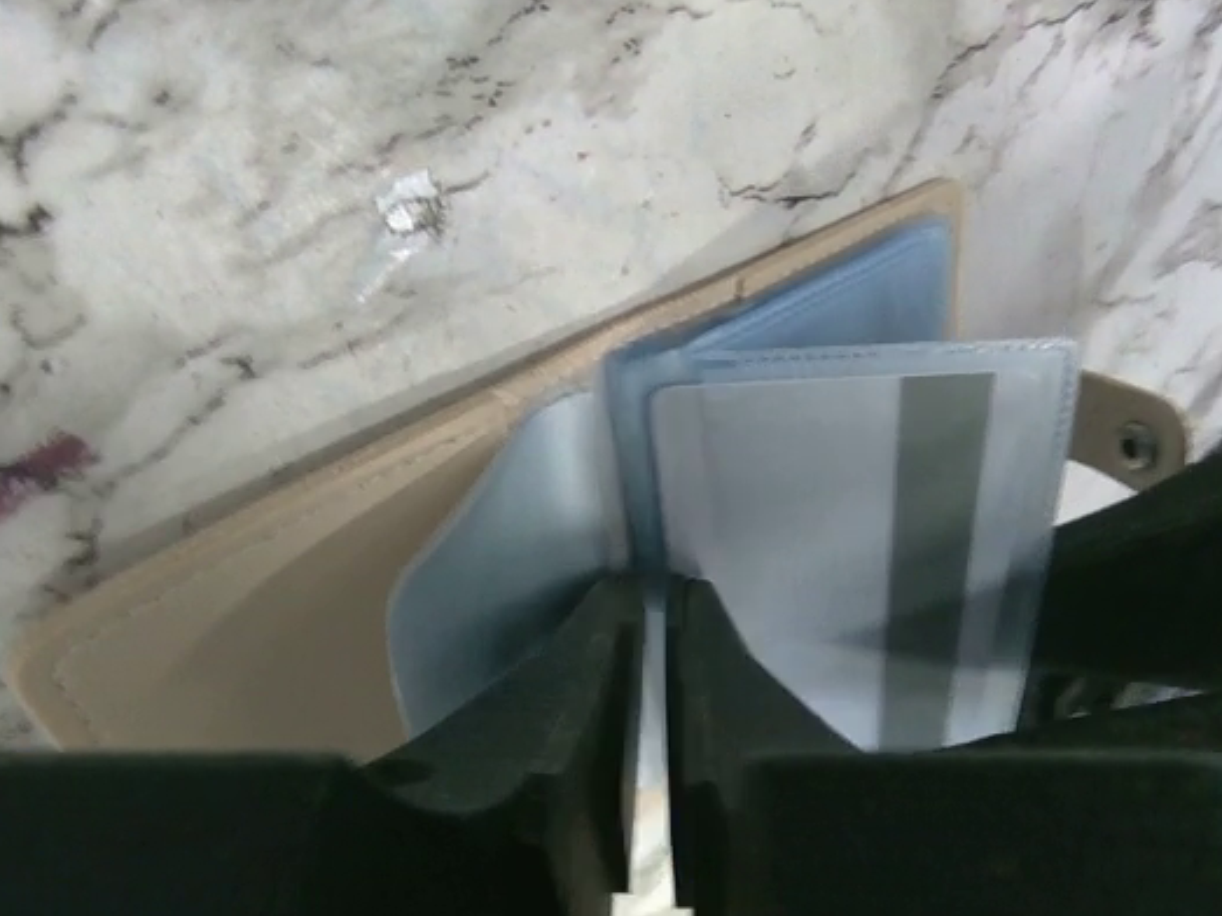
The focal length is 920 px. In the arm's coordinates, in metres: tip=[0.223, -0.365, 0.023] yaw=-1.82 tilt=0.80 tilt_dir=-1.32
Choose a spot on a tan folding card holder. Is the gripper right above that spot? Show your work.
Tan folding card holder: at (234, 641)
Going straight down, the gripper lands at: (655, 599)
Gap right in the image ~ -0.059 m
Gap up in the image ~ 0.021 m, after correcting for the viewing angle (in raw pixels, the point is below the landing spot)
Image right, in the arm's axes = (cos(yaw), sin(yaw)) = (cos(-1.82), sin(-1.82)) = (-0.247, -0.969)
Image up, in the arm's axes = (-sin(yaw), cos(yaw)) = (0.969, -0.247)
Move = gap right * image right + gap up * image up = -0.059 * (-0.247, -0.969) + 0.021 * (0.969, -0.247) = (0.035, 0.052) m
Target = tip + move = (0.223, -0.365) + (0.035, 0.052) = (0.258, -0.313) m
Length of the move = sqrt(0.035**2 + 0.052**2) = 0.063 m
Lined up (within 0.02 m)? 0.063 >= 0.02, so no
